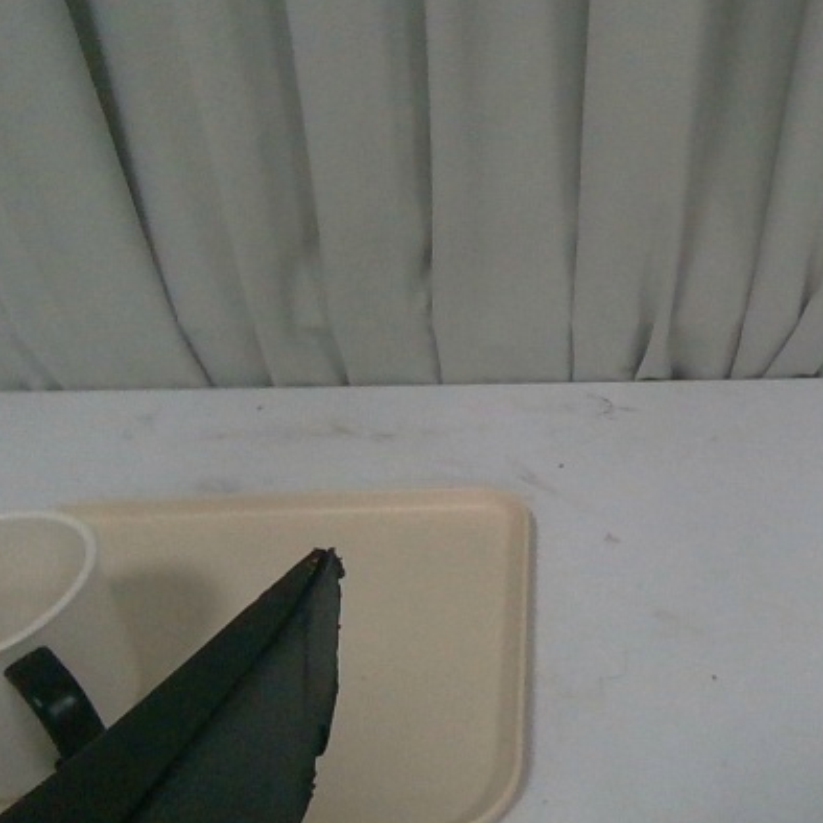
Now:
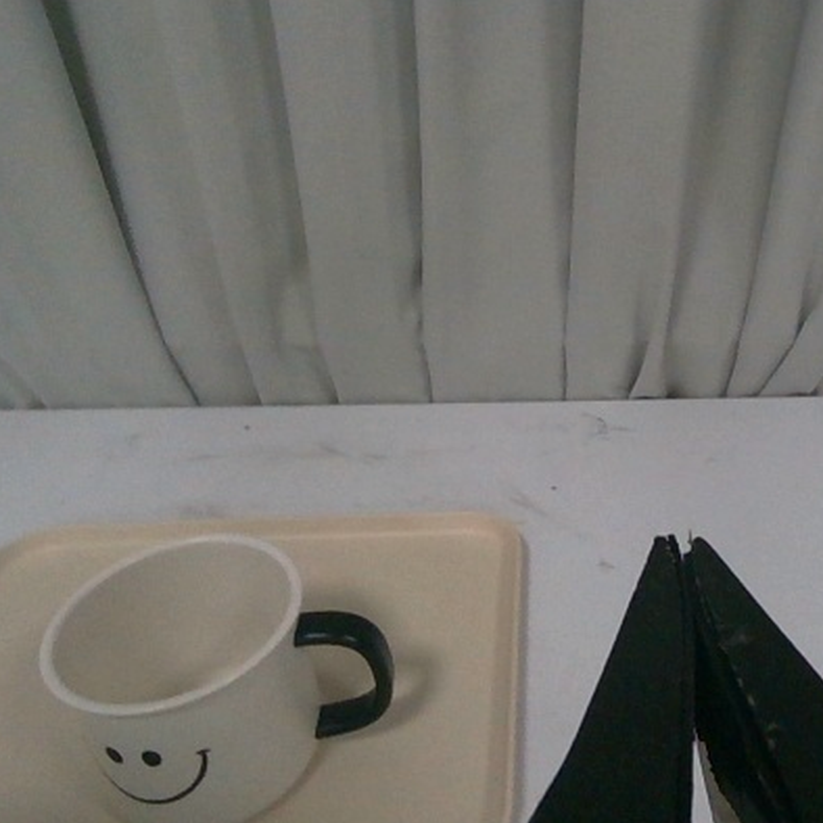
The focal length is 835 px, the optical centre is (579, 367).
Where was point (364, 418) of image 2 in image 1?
[374, 399]
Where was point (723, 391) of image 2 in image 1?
[727, 373]
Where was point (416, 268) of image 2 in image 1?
[425, 250]
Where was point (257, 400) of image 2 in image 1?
[269, 381]
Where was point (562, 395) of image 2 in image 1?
[569, 377]
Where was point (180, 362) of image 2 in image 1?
[194, 343]
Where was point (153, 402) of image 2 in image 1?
[168, 383]
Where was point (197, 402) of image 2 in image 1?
[210, 382]
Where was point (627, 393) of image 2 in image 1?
[633, 375]
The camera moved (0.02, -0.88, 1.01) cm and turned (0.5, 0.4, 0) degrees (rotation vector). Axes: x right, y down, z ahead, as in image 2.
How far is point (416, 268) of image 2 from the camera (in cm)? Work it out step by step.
Same point in image 1: (425, 250)
Lens distortion: small
With the camera's turn undone = (425, 250) rotated by (-0.5, -0.4, 0) degrees = (419, 257)
Disparity in y = 257 - 268 = -11 px
Pixels from centre = 257 - 367 = -110 px
Depth = (focal length * move down - pixels from centre * move ahead) / disparity = (835 * (-0.88) - (-110) * 1.01) / (-11) = (-734.8 - (-111.1)) / (-11) = -623.7 / (-11) = 56.7 cm
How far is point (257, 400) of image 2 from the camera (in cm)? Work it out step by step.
Same point in image 1: (269, 381)
Lens distortion: small
With the camera's turn undone = (269, 381) rotated by (-0.5, -0.4, 0) degrees = (262, 388)
Disparity in y = 388 - 400 = -12 px
Pixels from centre = 388 - 367 = 21 px
Depth = (focal length * move down - pixels from centre * move ahead) / disparity = (835 * (-0.88) - 21 * 1.01) / (-12) = (-734.8 - 21.21) / (-12) = -756.01 / (-12) = 63.0 cm
